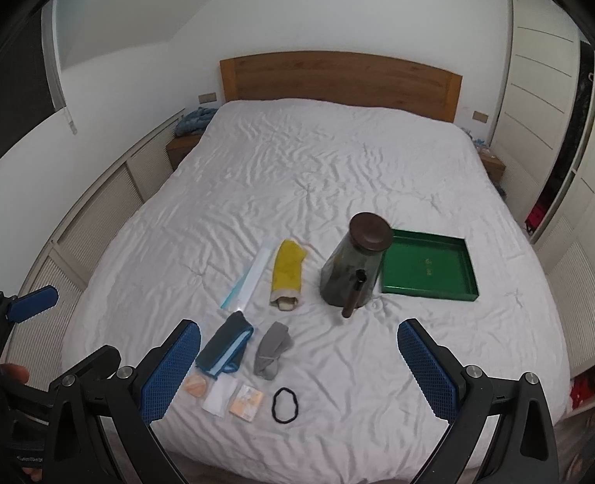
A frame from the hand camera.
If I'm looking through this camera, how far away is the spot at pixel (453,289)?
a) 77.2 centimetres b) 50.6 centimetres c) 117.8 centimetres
b) 50.6 centimetres
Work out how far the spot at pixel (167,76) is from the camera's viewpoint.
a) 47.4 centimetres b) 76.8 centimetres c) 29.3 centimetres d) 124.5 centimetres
d) 124.5 centimetres
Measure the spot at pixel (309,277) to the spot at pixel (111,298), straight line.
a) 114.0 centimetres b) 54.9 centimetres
b) 54.9 centimetres
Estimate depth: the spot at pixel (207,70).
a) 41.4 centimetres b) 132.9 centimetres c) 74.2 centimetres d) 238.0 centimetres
b) 132.9 centimetres
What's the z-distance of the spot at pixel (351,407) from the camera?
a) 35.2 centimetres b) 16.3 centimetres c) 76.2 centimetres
a) 35.2 centimetres
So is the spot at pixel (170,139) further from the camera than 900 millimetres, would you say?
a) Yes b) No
a) Yes
